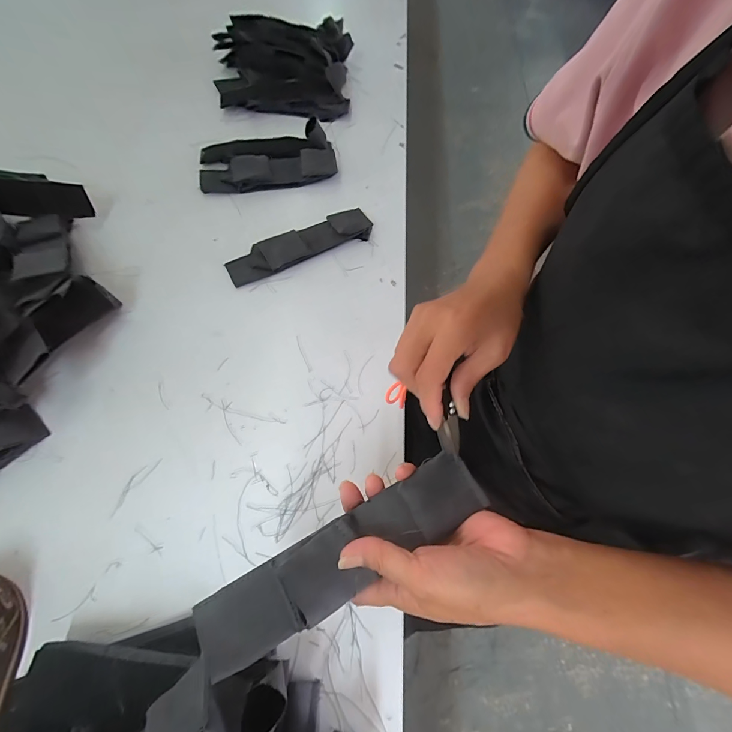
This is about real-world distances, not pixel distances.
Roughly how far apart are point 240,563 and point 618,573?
0.295 m

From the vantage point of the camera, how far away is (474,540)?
21.5cm

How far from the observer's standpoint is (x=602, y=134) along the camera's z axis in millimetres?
234

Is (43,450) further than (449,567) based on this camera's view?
Yes

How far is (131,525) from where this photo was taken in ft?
1.099

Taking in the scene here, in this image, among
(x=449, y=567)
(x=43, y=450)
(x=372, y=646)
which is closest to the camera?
(x=449, y=567)

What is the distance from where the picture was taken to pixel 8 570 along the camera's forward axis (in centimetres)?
31.8

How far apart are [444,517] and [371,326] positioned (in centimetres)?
25.4

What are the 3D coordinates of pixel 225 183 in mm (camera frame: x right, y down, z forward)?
(-204, -264, 505)

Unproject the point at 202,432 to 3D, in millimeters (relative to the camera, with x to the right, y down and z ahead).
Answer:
(-175, 72, 373)

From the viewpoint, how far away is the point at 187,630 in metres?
0.294

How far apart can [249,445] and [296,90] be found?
58.2 centimetres

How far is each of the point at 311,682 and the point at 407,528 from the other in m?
0.185

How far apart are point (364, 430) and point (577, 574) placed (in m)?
0.226

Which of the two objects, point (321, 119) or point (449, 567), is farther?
point (321, 119)

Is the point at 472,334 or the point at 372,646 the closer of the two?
the point at 472,334

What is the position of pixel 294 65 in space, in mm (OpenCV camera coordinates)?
(-119, -498, 577)

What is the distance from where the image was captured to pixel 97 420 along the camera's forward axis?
1.226 ft

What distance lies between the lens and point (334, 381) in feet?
1.309

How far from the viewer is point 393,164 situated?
0.537 metres

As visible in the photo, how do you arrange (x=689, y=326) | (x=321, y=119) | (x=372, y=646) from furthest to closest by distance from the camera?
(x=321, y=119) → (x=372, y=646) → (x=689, y=326)

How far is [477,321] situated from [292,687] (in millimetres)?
324

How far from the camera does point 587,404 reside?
210 millimetres
